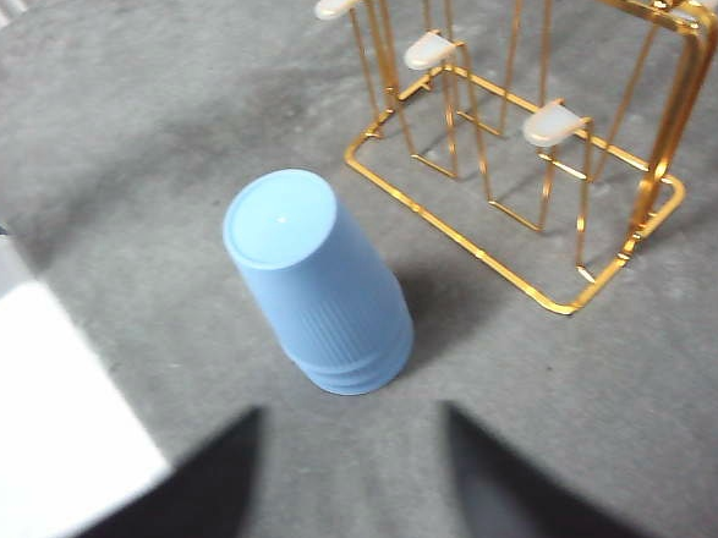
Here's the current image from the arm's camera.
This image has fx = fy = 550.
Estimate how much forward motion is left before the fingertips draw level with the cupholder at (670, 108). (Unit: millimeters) About 173 millimeters.
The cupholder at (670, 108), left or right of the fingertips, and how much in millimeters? Right 152 millimeters.
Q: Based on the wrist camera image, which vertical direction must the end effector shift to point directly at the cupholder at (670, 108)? Up.
